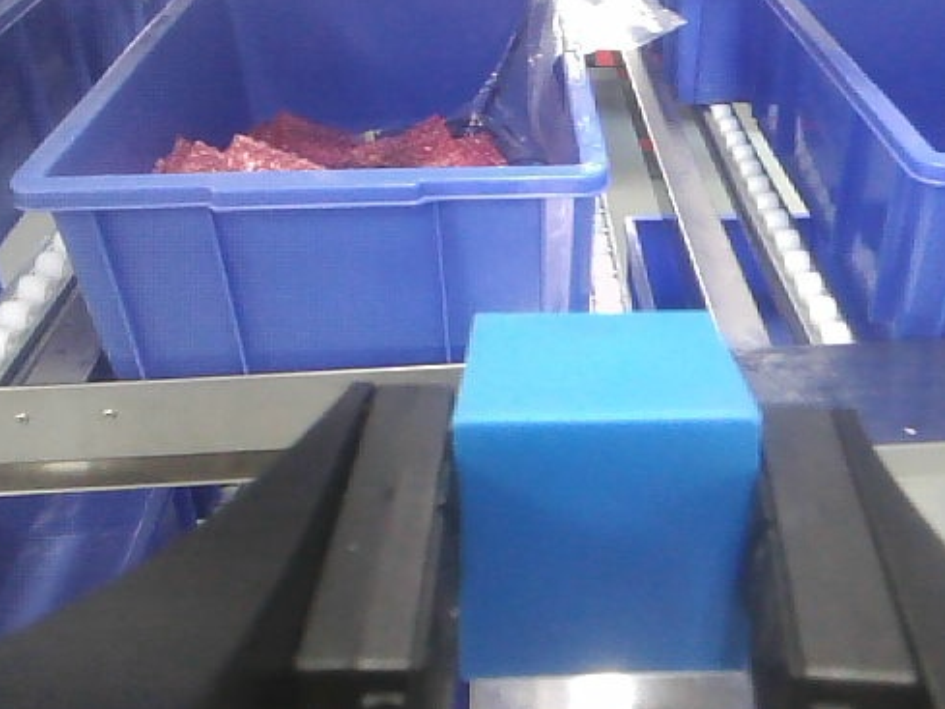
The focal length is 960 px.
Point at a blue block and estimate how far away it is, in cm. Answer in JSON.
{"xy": [607, 427], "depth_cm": 10.1}
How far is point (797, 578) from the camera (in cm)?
8.4
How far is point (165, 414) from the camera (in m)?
0.651
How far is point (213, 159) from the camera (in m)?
0.736
